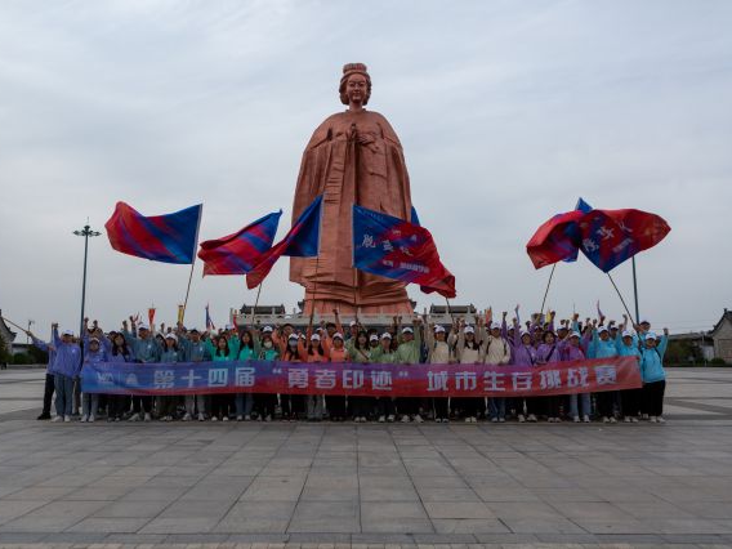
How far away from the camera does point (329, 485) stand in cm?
674

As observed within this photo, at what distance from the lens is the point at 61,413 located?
41.9 feet

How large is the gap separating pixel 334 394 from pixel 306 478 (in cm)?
519

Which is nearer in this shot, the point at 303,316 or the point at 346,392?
the point at 346,392

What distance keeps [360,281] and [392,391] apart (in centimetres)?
1228

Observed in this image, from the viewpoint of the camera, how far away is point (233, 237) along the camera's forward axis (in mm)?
13744

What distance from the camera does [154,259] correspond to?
1331 cm

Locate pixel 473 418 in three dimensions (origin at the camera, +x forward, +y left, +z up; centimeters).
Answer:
(1243, -209, -279)

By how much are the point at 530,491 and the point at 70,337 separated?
10113 mm

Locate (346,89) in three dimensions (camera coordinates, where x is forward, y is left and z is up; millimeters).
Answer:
(26456, 836, 7695)

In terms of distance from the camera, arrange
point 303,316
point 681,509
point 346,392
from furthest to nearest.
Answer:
1. point 303,316
2. point 346,392
3. point 681,509

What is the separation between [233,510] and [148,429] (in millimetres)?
6197

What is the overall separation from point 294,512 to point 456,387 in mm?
7034

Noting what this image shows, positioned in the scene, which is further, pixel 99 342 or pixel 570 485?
pixel 99 342

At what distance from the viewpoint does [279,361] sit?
12.4 m

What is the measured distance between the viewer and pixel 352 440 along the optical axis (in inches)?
391

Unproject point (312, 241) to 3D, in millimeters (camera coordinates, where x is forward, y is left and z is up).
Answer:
(13922, 1175, 721)

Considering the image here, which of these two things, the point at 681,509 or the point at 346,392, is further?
the point at 346,392

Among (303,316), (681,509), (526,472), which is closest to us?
(681,509)

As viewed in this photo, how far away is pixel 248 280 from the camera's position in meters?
17.6

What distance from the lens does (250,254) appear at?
44.8 ft

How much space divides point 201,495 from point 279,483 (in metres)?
0.86

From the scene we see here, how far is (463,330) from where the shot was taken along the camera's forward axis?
12923 mm
